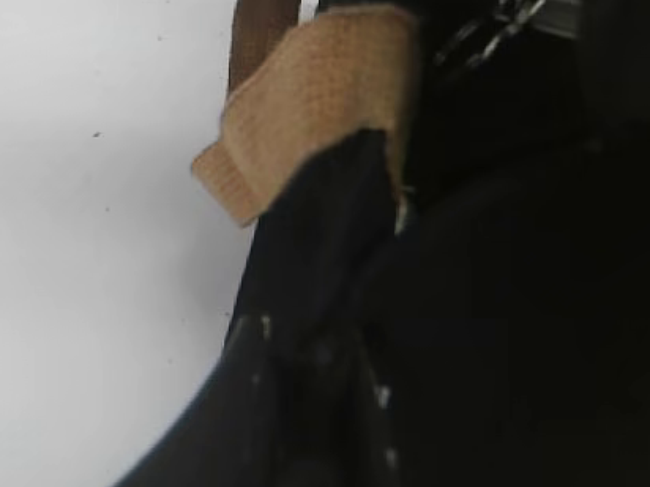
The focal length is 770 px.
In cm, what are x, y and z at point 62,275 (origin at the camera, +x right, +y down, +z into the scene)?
(-7.8, 0.9, 22.9)

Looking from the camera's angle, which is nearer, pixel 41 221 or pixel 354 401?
pixel 354 401

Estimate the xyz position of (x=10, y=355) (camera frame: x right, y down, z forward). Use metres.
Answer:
(-0.088, 0.031, 0.219)

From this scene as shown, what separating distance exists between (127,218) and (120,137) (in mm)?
29

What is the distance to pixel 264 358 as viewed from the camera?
0.10 metres

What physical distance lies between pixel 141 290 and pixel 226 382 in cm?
13.6

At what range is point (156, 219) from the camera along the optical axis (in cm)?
23.4

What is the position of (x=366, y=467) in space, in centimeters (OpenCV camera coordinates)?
(0.4, 2.2, 8.0)

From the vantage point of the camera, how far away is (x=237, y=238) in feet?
0.76

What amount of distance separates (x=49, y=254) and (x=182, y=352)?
0.170 feet

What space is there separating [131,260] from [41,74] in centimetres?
7.8

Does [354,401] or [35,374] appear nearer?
[354,401]

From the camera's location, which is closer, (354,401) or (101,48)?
(354,401)

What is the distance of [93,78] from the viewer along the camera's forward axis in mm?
255

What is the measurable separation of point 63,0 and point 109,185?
0.260 feet

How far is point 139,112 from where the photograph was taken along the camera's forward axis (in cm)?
25.0

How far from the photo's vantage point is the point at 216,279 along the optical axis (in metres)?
0.23

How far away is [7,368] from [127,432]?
0.04 metres

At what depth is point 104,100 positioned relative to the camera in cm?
25.2

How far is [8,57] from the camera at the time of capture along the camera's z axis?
260 mm

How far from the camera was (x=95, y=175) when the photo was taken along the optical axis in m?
0.24
